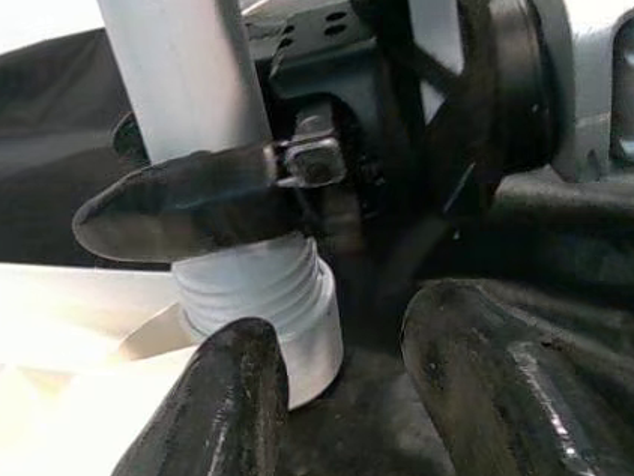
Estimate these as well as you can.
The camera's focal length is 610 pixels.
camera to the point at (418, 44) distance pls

about 131 millimeters

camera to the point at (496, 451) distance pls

about 69 millimeters

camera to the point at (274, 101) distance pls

about 151 millimeters

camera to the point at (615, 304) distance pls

about 213 millimeters

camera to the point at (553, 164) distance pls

about 148 millimeters

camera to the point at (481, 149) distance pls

about 134 millimeters

